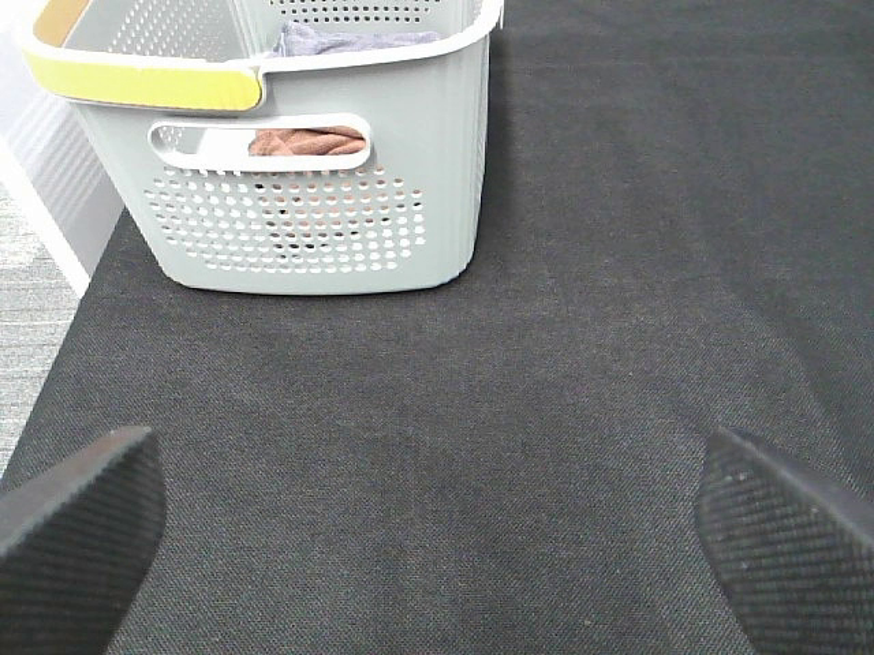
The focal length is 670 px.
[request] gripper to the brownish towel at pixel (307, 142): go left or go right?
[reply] left
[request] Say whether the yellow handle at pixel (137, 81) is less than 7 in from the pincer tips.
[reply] no
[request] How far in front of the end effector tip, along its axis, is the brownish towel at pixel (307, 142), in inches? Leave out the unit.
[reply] 13.8
